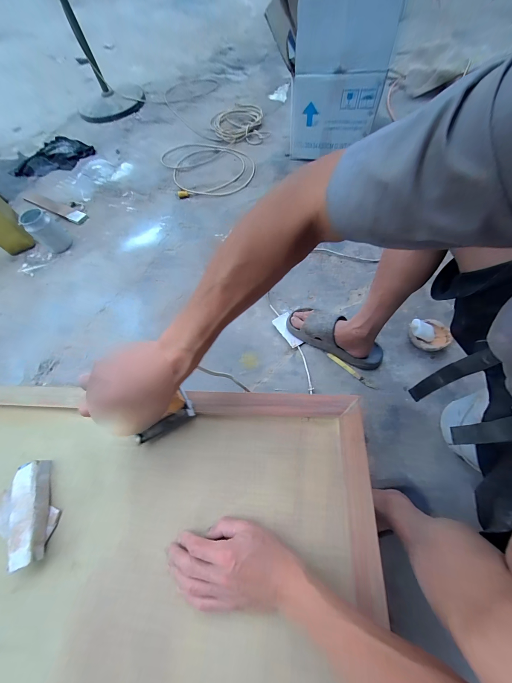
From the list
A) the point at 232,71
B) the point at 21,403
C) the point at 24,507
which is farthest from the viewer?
the point at 232,71

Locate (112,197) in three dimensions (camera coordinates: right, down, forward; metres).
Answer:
(-0.643, -0.641, 1.098)

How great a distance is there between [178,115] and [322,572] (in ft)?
6.233

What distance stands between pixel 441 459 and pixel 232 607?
0.541 metres

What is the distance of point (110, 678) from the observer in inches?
11.90

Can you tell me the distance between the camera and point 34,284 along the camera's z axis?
2.955ft

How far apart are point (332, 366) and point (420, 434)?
26.0 centimetres

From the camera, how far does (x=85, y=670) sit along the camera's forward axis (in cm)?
30.6

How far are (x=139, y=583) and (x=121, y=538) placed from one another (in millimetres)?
63

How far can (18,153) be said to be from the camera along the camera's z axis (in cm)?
126.7

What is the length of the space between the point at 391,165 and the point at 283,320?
0.589 meters

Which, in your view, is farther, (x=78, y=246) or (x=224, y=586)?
(x=78, y=246)

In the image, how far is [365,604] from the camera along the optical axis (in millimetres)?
297

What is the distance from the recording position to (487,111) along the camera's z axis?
5.40 inches

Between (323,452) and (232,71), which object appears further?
(232,71)

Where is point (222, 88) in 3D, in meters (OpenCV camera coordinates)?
(-0.196, -1.478, 1.436)

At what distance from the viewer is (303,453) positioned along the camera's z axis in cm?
40.6

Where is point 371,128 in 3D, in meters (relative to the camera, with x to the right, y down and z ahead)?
(0.461, -0.852, 0.983)

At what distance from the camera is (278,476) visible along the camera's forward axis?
39.3cm

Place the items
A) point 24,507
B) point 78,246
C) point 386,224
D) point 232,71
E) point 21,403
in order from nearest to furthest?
point 386,224, point 24,507, point 21,403, point 78,246, point 232,71

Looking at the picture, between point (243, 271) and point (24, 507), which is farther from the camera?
point (24, 507)

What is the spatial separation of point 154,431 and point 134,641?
10.03 inches

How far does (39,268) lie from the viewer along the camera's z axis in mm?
933
